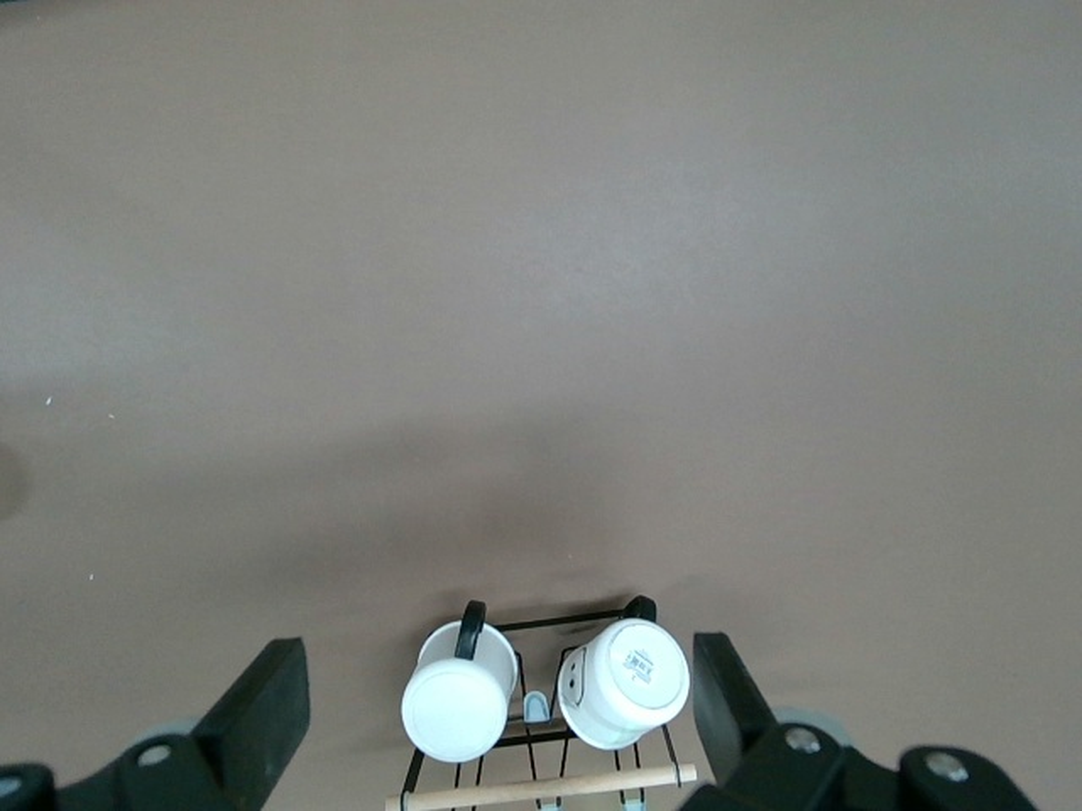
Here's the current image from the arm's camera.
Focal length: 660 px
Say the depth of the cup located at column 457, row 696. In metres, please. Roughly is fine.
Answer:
0.52m
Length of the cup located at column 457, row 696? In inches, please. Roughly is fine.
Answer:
4in
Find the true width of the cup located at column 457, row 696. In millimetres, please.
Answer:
80mm
